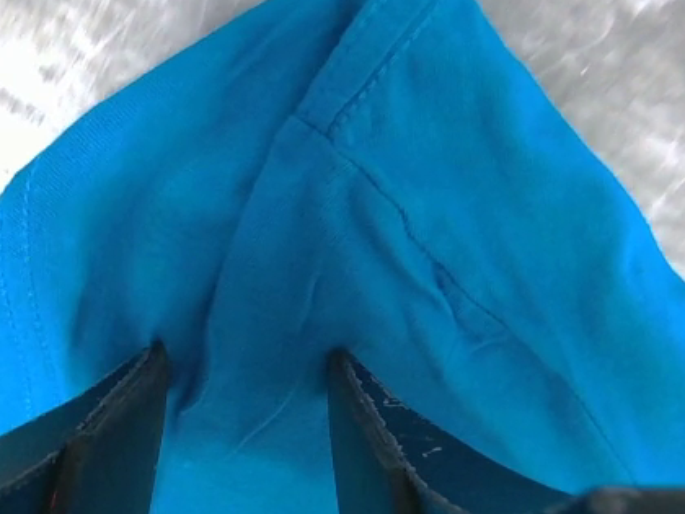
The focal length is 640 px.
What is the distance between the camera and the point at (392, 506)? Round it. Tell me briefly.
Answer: Estimated at 7 cm.
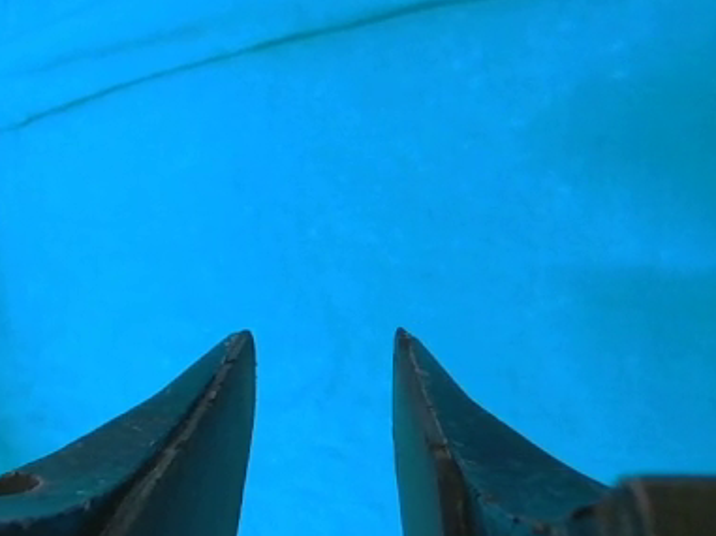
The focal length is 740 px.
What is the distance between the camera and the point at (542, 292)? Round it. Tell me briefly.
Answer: Estimated at 21 cm.
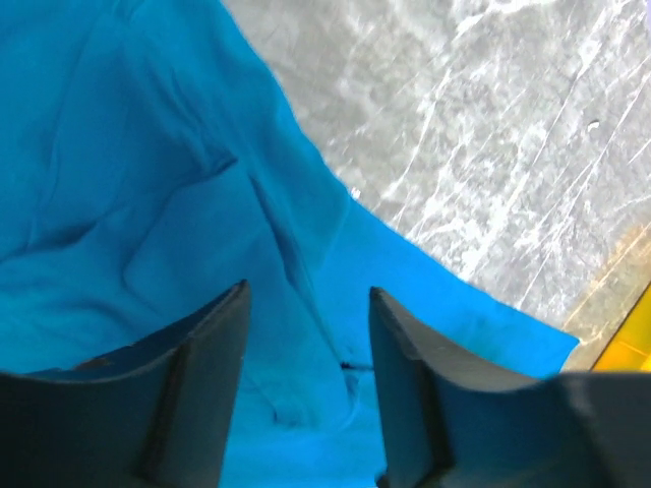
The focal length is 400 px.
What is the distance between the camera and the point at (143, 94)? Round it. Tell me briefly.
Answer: Estimated at 15 cm.
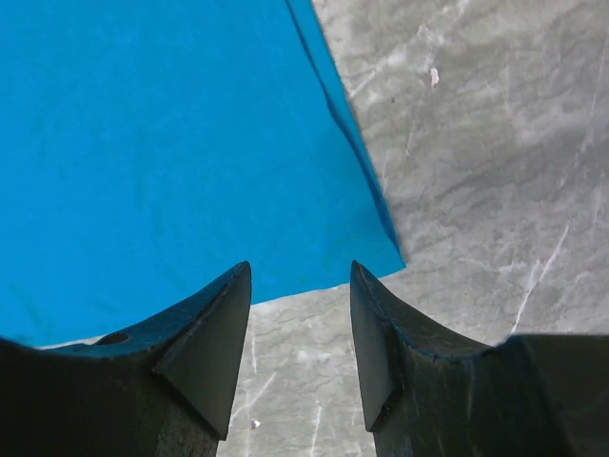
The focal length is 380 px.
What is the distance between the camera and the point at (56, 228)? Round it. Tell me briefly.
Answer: Estimated at 25 cm.
